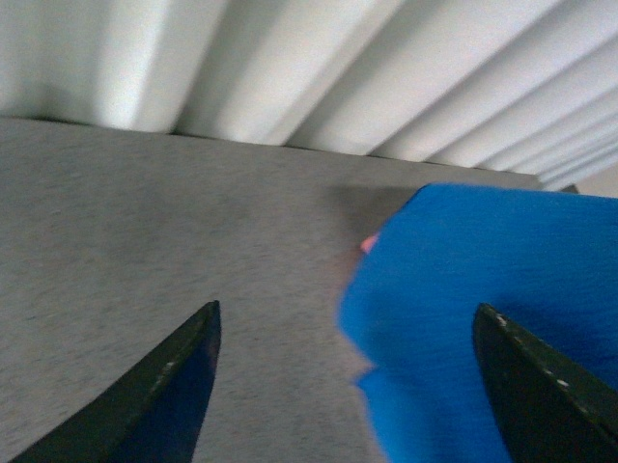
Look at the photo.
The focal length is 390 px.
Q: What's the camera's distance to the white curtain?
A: 528 mm
